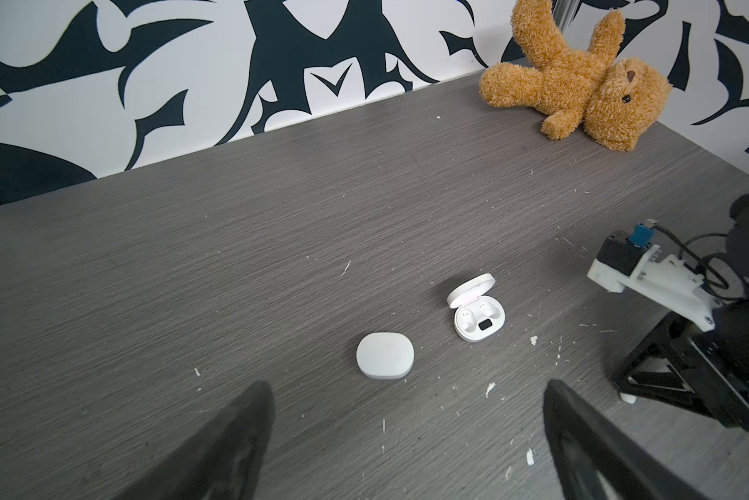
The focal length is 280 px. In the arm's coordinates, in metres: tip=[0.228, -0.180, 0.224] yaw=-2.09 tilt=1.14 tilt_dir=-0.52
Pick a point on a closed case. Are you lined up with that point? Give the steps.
Closed case: at (385, 355)
Spot straight below the gripper: (402, 448)
Error right in the picture ~ -0.017 m
Error up in the picture ~ 0.073 m
Picture right, in the arm's axes = (cos(yaw), sin(yaw)) = (cos(-2.09), sin(-2.09)) = (-0.496, -0.868)
Picture up, in the arm's axes = (-sin(yaw), cos(yaw)) = (0.868, -0.496)
Move = error right * picture right + error up * picture up = -0.017 * (-0.496, -0.868) + 0.073 * (0.868, -0.496) = (0.072, -0.021) m
New position = tip + move = (0.228, -0.180) + (0.072, -0.021) = (0.300, -0.201) m
Distance to move = sqrt(0.072**2 + (-0.021)**2) = 0.075 m
Lined up (within 0.02 m)? 0.075 >= 0.02, so no
